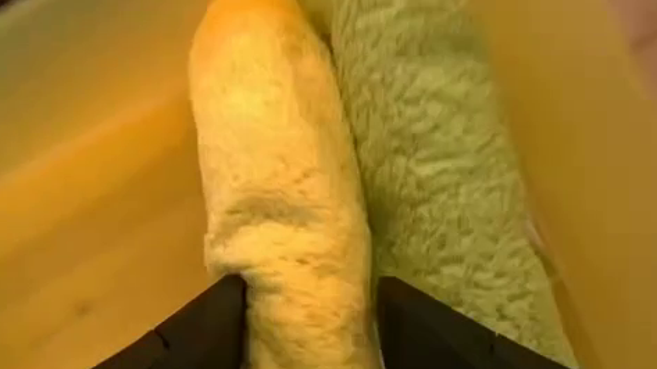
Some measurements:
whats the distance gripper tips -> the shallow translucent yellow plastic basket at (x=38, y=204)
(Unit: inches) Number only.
5.3
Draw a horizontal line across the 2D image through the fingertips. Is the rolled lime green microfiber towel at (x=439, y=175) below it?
no
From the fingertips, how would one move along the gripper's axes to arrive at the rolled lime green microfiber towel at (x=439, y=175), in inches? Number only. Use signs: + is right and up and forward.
[1.1, 1.2, 0.2]
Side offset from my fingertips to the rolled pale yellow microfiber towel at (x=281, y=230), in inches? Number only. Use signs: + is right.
-0.4
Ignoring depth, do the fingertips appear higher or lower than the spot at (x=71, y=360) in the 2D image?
higher
